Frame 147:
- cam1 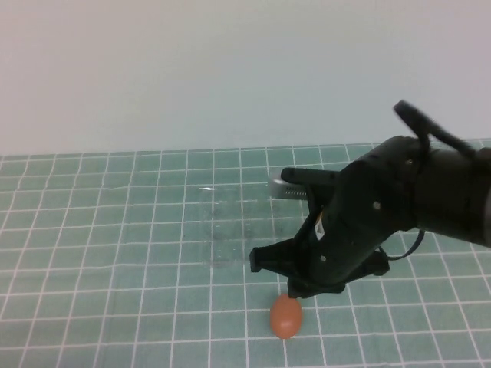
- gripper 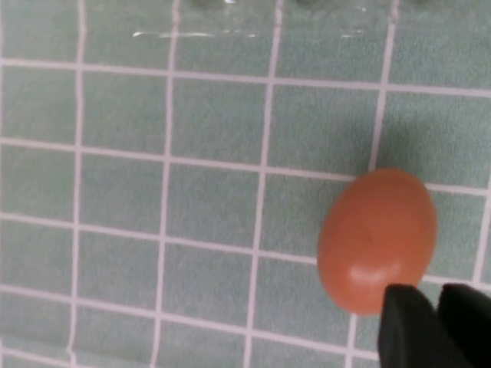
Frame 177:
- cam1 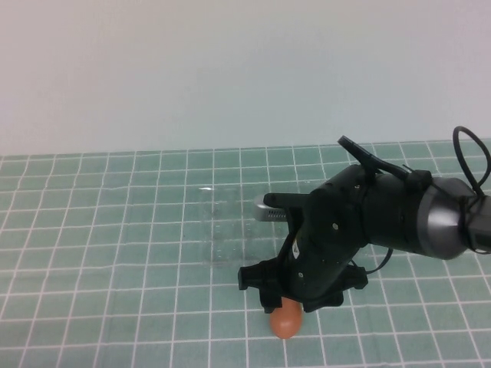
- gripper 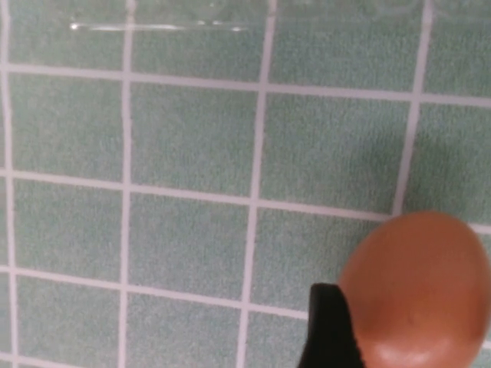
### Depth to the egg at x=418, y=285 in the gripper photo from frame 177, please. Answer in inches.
4.8

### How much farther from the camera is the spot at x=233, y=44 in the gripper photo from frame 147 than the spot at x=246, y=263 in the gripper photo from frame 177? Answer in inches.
1.6

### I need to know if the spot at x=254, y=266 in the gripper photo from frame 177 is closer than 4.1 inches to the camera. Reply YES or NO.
NO

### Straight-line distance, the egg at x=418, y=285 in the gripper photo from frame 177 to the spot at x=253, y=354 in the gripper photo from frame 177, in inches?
3.2

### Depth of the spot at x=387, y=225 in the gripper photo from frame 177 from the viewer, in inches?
5.4

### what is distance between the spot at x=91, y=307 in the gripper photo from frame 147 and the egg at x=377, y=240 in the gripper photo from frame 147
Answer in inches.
6.4

